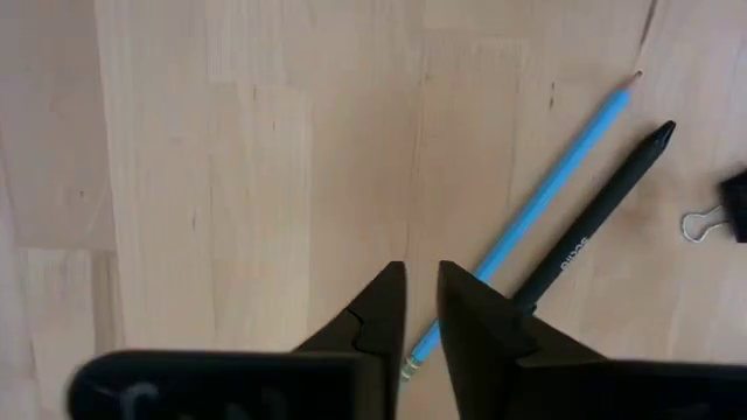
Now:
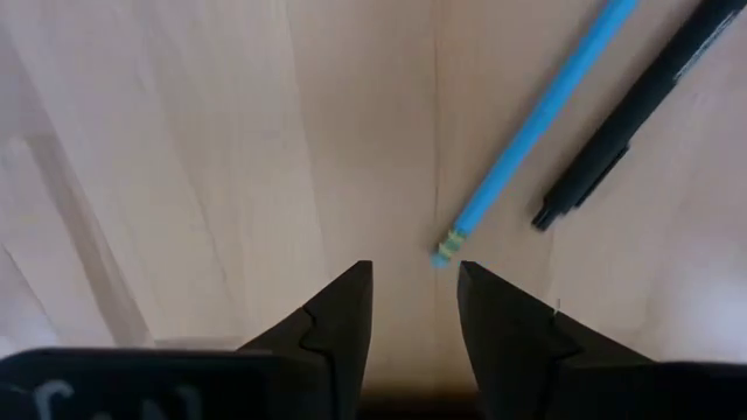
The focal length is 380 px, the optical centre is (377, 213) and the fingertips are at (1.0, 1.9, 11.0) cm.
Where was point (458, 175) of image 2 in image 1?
[417, 316]
